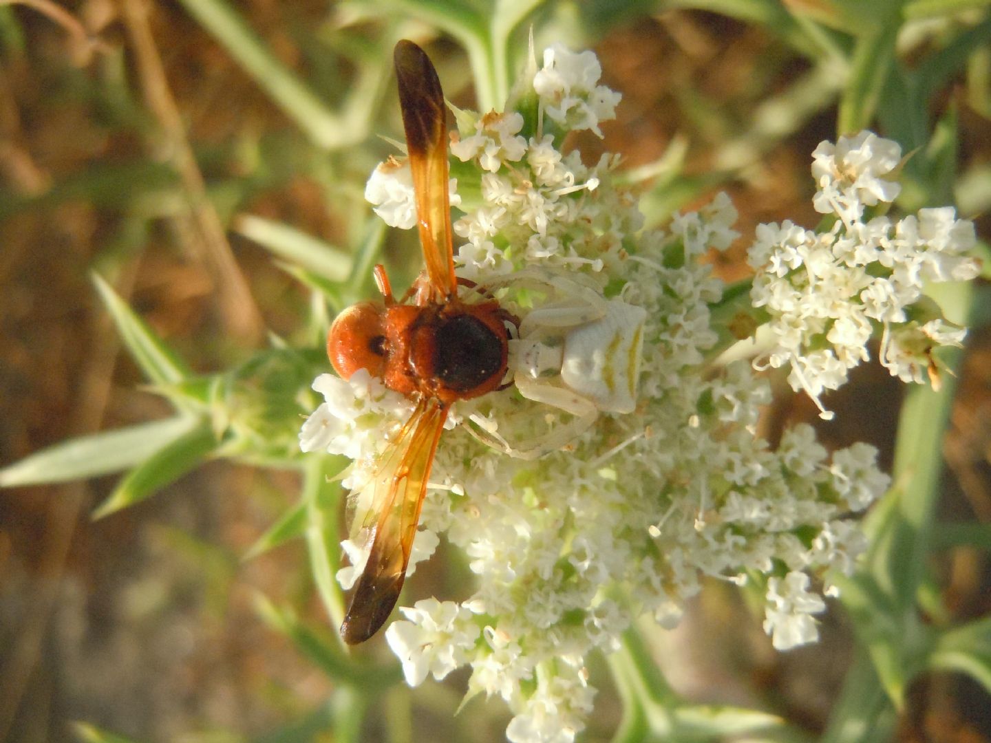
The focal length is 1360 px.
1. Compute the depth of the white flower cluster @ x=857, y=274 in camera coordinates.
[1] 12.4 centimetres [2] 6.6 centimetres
[2]
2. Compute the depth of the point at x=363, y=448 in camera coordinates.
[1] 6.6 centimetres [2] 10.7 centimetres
[1]
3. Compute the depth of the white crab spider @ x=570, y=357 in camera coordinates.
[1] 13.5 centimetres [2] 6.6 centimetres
[2]
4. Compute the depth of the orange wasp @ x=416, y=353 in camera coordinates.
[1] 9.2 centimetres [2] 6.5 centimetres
[2]
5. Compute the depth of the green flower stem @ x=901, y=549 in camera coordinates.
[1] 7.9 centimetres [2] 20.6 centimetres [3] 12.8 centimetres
[1]
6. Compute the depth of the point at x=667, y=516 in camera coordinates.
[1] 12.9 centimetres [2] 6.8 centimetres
[2]
